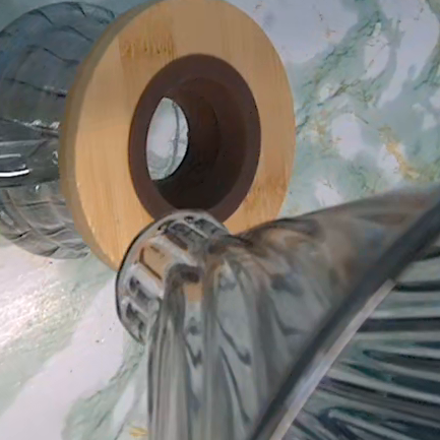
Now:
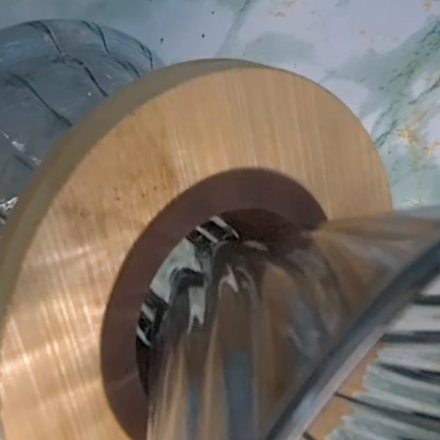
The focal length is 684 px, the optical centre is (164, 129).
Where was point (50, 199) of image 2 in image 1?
[116, 40]
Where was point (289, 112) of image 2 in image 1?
[239, 22]
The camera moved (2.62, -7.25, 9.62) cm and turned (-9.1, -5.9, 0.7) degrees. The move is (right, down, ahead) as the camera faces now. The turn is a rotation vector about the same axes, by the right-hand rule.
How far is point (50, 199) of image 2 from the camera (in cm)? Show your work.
Same point in image 1: (116, 40)
Lens distortion: small, but non-square pixels can throw off triangulation
Depth by eye ≈ 11.8 cm
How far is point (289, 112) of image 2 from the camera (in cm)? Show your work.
Same point in image 1: (239, 22)
Lens distortion: small, but non-square pixels can throw off triangulation
Depth by eye ≈ 14.1 cm
